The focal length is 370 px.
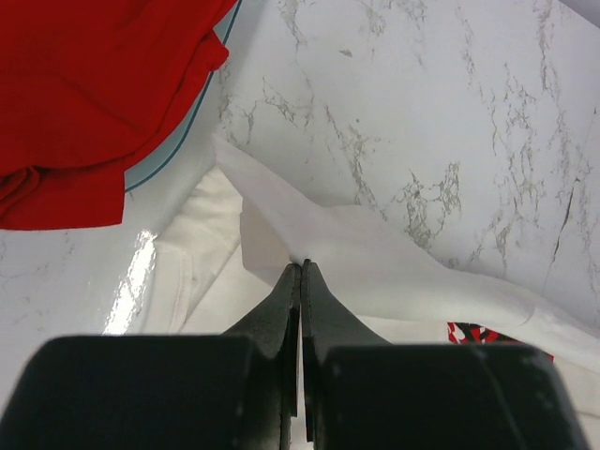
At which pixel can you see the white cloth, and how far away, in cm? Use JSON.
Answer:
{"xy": [375, 262], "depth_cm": 24.4}

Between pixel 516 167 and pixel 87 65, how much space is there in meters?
0.393

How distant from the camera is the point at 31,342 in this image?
26.8 cm

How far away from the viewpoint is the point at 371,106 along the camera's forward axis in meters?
0.339

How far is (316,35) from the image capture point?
325 mm

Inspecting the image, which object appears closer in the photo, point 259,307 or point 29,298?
point 259,307

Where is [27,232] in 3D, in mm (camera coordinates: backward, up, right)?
(-267, -5, -204)

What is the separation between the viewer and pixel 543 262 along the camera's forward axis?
15.49 inches

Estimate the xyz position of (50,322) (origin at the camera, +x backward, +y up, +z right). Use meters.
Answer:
(-0.271, -0.072, -0.190)

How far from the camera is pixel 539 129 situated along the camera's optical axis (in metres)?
0.392

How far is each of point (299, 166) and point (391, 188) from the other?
3.57 inches

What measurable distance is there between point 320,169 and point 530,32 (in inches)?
11.13

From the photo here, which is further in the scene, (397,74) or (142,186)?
(397,74)

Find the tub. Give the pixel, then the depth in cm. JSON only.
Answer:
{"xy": [167, 150], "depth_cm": 22.4}

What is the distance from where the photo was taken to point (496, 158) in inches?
14.83

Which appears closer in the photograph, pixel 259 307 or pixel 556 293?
pixel 259 307

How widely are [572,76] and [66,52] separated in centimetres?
48.4

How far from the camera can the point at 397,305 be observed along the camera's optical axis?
252 mm

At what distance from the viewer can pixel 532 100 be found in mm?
389
